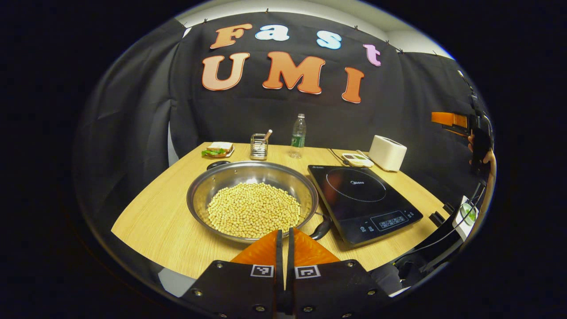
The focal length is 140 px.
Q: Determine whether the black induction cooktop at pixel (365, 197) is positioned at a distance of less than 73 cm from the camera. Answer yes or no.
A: Yes.
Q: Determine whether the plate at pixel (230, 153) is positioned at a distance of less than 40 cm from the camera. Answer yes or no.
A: No.
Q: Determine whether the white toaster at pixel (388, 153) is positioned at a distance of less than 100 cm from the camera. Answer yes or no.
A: Yes.
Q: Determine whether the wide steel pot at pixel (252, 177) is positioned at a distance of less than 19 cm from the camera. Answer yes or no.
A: No.
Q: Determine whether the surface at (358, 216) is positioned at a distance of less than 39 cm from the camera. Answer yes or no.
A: Yes.
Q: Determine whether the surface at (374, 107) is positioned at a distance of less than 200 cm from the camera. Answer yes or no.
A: Yes.
